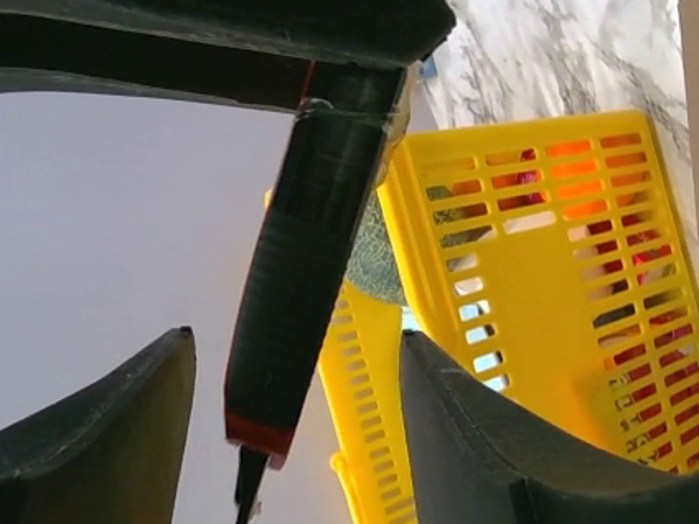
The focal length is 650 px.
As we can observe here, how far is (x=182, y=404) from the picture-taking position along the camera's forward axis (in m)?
0.13

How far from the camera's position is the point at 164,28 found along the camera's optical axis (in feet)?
0.32

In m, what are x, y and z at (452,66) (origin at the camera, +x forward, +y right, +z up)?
(0.726, 0.115, 0.219)

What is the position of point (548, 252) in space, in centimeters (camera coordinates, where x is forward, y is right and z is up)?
(43.8, 13.3, 0.6)

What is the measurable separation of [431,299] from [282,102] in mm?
256

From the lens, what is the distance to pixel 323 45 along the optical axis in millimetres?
102

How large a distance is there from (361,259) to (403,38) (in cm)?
44.7

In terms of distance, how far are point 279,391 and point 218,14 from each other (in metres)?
0.06

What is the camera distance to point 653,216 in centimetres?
48.5

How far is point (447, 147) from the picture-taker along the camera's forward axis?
1.354 feet

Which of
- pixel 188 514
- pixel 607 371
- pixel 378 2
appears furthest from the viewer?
pixel 188 514

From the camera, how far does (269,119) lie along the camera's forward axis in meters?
0.74

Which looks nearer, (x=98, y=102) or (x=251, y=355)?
(x=251, y=355)

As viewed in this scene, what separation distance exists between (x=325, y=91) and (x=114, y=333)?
600 millimetres

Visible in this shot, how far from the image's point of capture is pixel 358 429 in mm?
685

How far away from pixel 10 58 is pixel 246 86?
47 millimetres

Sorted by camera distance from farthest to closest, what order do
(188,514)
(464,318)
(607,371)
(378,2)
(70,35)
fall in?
(188,514)
(607,371)
(464,318)
(70,35)
(378,2)

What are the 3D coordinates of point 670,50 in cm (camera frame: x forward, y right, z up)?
(46.3, 22.7, 15.0)

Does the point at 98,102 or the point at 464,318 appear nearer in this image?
the point at 464,318

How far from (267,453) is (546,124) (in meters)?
0.39

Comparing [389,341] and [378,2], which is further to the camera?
[389,341]

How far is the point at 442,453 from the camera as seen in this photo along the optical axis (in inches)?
3.66

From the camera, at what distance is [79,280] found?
2.124 feet
